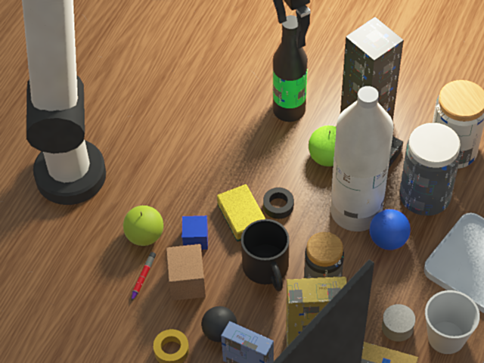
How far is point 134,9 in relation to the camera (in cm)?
231.3

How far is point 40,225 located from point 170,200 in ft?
0.74

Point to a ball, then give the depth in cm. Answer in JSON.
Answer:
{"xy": [216, 322], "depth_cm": 185.6}

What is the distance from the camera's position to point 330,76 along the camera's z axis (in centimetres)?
220.5

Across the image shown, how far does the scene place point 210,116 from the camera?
2.16m

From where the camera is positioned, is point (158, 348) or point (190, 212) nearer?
point (158, 348)

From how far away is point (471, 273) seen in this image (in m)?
1.96

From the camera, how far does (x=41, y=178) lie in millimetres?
2044

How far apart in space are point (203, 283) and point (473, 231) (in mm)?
466

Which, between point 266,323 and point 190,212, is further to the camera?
point 190,212

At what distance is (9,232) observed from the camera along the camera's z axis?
2.02 meters

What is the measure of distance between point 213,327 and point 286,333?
11.5 cm

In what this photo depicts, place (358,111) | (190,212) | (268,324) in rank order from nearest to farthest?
(358,111), (268,324), (190,212)

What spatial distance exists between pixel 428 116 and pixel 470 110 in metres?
0.18

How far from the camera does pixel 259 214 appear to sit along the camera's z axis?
2.00 meters

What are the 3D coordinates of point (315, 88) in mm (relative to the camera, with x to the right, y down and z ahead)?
(135, -171, 2191)

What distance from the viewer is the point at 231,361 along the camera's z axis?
186.2cm

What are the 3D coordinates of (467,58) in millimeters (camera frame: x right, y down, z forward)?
(420, -229, 2223)
